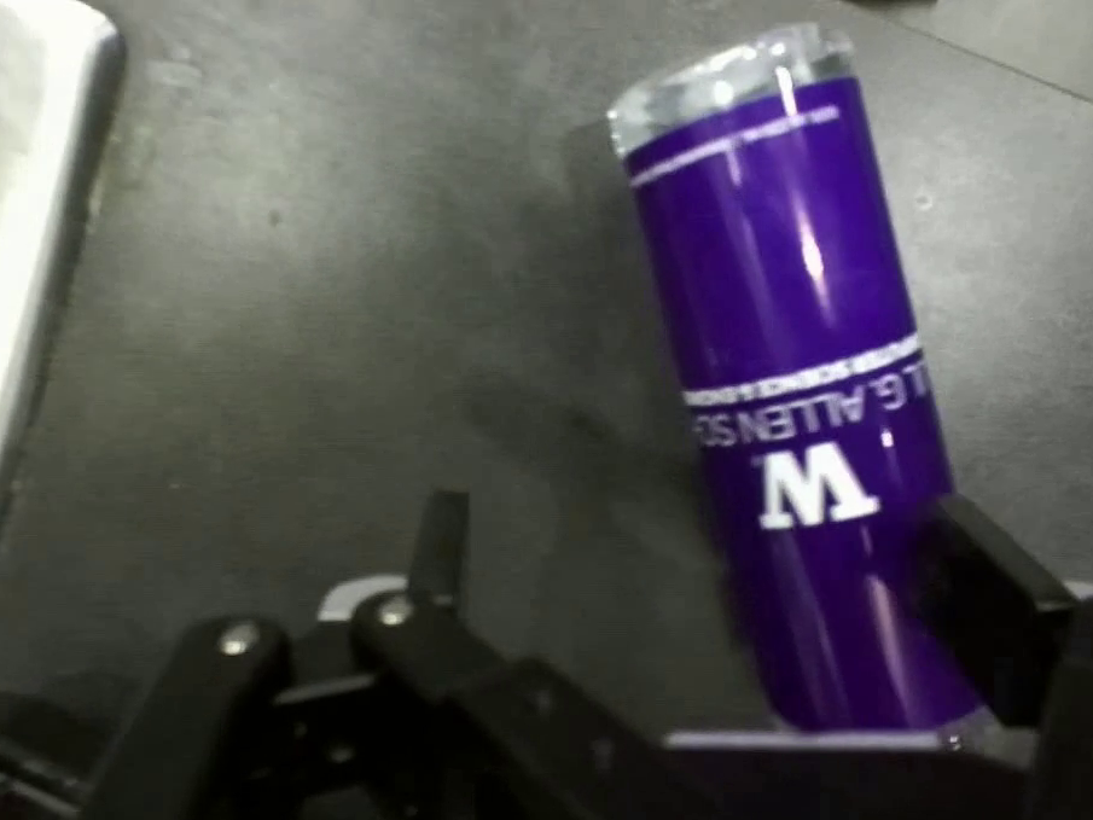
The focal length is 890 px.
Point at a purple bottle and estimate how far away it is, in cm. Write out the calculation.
Location: (795, 302)
Edge pixels: (690, 417), (925, 361)
Size in the image = sqrt((925 - 690)^2 + (417 - 361)^2) = 242 px
Real size ≈ 4.5 cm
Distance from the camera = focal length * real size / size in the image = 890 * 4.5 / 242 = 16.5 cm
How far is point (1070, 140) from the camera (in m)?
0.20
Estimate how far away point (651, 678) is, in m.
0.22
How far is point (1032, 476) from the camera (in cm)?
20.7
